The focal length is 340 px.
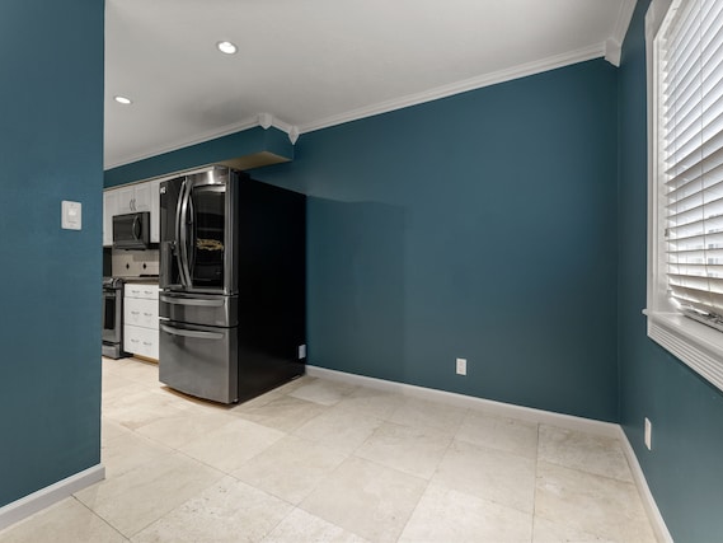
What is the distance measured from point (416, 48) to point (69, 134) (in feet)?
6.49

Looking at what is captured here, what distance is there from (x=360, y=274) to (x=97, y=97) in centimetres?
210

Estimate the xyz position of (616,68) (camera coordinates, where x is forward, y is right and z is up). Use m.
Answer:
(2.12, 1.60, 1.27)

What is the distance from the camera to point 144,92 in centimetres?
274

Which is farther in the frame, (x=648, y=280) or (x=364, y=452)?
(x=364, y=452)

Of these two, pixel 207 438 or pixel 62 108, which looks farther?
pixel 207 438

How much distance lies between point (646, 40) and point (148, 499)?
10.2 feet

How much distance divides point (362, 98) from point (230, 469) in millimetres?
2786

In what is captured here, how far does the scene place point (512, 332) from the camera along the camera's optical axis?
2.43 metres

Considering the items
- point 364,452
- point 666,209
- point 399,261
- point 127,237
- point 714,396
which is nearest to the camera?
point 714,396

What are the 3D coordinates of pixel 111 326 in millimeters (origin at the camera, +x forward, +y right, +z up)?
(3986, -2910, -637)

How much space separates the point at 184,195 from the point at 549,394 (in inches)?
120

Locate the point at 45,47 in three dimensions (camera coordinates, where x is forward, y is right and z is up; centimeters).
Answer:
(150, -139, 98)

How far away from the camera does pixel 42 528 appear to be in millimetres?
1389

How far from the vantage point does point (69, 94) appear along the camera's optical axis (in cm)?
158

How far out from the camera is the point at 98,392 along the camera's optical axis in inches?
67.0

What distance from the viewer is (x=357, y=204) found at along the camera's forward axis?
309cm

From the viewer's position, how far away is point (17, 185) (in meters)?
1.43

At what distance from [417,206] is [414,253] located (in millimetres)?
385

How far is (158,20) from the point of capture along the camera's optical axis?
6.40ft

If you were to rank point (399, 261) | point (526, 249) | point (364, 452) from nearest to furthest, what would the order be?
point (364, 452)
point (526, 249)
point (399, 261)

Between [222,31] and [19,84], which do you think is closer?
[19,84]

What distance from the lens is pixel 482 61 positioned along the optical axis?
2.32 m
